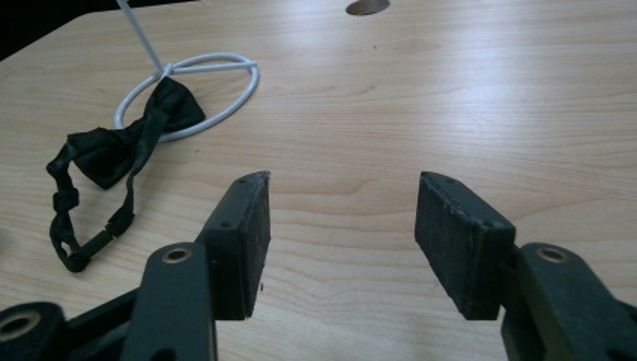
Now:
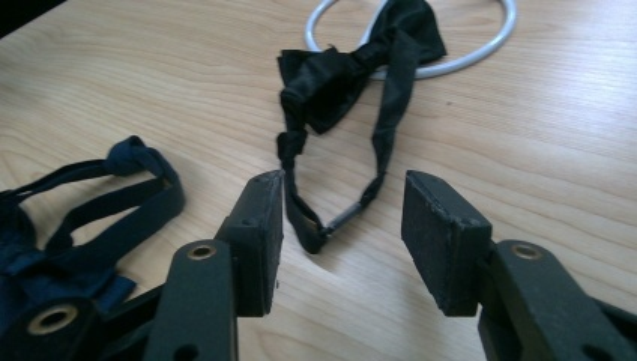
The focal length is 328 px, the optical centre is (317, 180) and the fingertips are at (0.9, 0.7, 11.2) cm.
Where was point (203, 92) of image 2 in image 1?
[27, 173]
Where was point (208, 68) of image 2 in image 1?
[35, 153]
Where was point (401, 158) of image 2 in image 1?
[155, 195]
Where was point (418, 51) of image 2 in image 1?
[165, 120]
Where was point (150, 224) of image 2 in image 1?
out of view
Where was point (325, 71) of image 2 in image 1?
[85, 144]
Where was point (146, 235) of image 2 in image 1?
out of view
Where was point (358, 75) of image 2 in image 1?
[129, 143]
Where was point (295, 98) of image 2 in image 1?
[53, 168]
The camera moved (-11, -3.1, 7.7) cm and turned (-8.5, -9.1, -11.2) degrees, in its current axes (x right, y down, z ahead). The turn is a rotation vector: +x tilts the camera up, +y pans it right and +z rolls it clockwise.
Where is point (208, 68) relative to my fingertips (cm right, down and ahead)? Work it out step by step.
In image 1: (35, 153)
Lens distortion: small
With the camera's turn undone = (35, 153) rotated by (8.5, 9.1, 11.2) degrees = (122, 63)
Disparity in x = 122 − 208 = -86 px
Pixels from centre = 122 − 317 = -195 px
Depth = (focal length × move right − pixels from centre × move ahead) / disparity = (328 × (-11) − (-195) × 7.7) / (-86) = (-3608 − (-1501.5)) / (-86) = -2106.5 / (-86) = 24.5 cm
Right of the camera ≈ -8.3 cm
Down from the camera ≈ -8.4 cm
From the fingertips = (right, down, depth) − fingertips = (-8.3, -8.4, 24.5) − (0.9, 0.7, 11.2) = (-9.2, -9.1, 13.3) cm
Would closing now pinch that exact spot? no
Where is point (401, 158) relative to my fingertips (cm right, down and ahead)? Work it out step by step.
In image 1: (155, 195)
Lens distortion: small
With the camera's turn undone = (155, 195) rotated by (8.5, 9.1, 11.2) degrees = (219, 122)
Disparity in x = 219 − 401 = -182 px
Pixels from centre = 219 − 317 = -98 px
Depth = (focal length × move right − pixels from centre × move ahead) / disparity = (328 × (-11) − (-98) × 7.7) / (-182) = (-3608 − (-754.6)) / (-182) = -2853.4 / (-182) = 15.7 cm
Right of the camera = (x − centre x) × depth / focal length = (401 − 317) × 15.7 / 328 = 4.0 cm
Down from the camera = (y − centre y) × depth / focal length = (158 − 180) × 15.7 / 328 = -1.1 cm
From the fingertips = (right, down, depth) − fingertips = (4.0, -1.1, 15.7) − (0.9, 0.7, 11.2) = (3.1, -1.8, 4.5) cm
Would closing now pinch that exact spot? no
